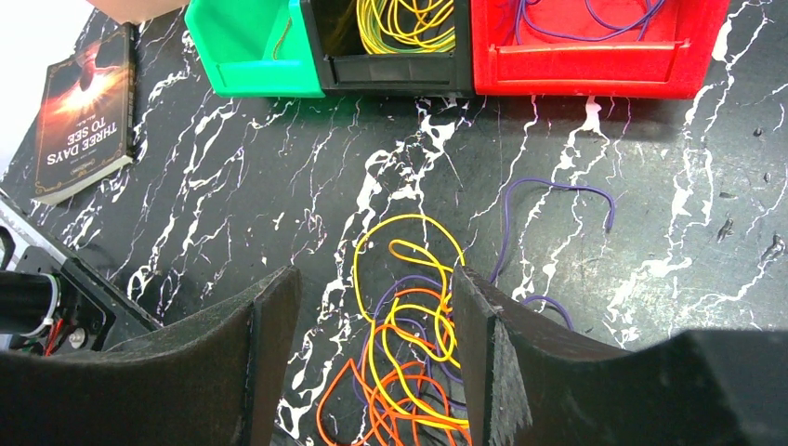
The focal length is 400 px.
Operator: Is moving left what the red bin located at (652, 67) must do to come in line with the stationary gripper?
A) No
B) Yes
Robot: B
Operator: Holding the green bin located at (250, 37) in place, does the gripper have to shift left to align with it horizontally?
A) No
B) Yes
Robot: B
Operator: Depth from the camera, the red bin located at (652, 67) as reference: is the green bin located at (250, 37) farther or closer?
A) farther
B) closer
Robot: A
Operator: As the camera sees it, how much left or right, up or down, and forward or back does the black bin located at (430, 73) need to travel to get to the green bin located at (250, 37)?
A) right: 160 millimeters, then up: 77 millimeters, then forward: 109 millimeters
B) left: 160 millimeters, then down: 77 millimeters, then forward: 109 millimeters
C) left: 160 millimeters, then up: 77 millimeters, then forward: 109 millimeters
D) right: 160 millimeters, then down: 77 millimeters, then forward: 109 millimeters
Robot: C
